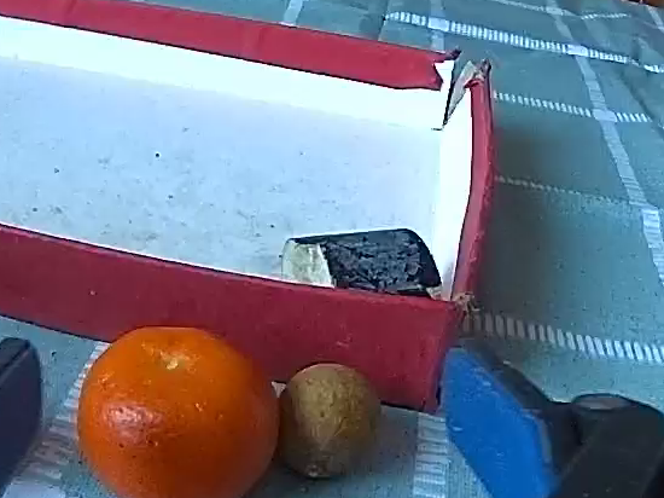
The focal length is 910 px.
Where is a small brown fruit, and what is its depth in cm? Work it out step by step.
Pixel: (328, 411)
Edges: (327, 477), (330, 363)
Size in pixels = sqrt((330 - 327)^2 + (477 - 363)^2) = 114 px
Physical size ≈ 2.7 cm
Distance = focal length * physical size / size in pixels = 910 * 2.7 / 114 = 21.6 cm
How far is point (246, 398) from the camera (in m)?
0.186
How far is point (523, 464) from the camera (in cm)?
10.1
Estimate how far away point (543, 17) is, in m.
0.604
